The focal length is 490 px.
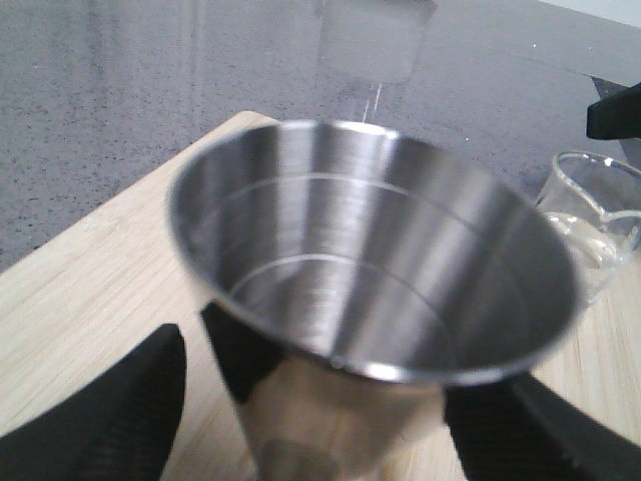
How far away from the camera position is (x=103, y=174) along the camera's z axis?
27.9 centimetres

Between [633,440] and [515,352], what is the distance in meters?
0.153

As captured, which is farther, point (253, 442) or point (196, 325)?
point (196, 325)

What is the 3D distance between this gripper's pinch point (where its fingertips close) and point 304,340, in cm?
0.6

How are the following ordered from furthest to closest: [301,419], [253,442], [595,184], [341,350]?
1. [595,184]
2. [341,350]
3. [253,442]
4. [301,419]

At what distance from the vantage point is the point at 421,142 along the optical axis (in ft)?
0.289

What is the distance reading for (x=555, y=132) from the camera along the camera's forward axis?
0.481 meters

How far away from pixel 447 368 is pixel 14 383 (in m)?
0.133

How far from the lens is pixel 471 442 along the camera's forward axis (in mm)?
97

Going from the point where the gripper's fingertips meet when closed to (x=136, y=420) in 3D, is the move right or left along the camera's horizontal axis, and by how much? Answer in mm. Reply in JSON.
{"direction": "left", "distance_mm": 29}

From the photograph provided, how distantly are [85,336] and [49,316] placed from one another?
0.64 inches

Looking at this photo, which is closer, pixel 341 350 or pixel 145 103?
pixel 341 350

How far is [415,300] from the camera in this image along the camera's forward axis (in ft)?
0.345

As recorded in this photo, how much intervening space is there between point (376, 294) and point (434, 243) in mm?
20

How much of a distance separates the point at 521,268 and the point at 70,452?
68 mm

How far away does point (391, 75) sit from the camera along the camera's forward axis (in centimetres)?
52.4

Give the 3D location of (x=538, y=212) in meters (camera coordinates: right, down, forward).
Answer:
(0.032, -0.001, 0.073)

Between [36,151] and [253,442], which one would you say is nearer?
[253,442]

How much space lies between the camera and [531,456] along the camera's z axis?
74 mm

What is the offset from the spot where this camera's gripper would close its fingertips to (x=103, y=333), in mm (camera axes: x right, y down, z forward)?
(-76, 7, 59)

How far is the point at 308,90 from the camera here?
1.457 ft

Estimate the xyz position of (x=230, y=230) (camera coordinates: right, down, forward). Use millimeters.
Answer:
(-14, 2, 78)

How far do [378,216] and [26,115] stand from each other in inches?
11.70

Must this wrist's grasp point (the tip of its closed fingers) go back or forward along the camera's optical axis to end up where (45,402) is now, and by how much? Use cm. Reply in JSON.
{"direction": "forward", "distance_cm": 3.5}

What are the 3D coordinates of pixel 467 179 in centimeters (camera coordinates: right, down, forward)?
(2.5, -0.7, 8.5)

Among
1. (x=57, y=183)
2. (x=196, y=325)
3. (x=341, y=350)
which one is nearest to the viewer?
(x=341, y=350)

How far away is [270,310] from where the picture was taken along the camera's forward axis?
10.6cm
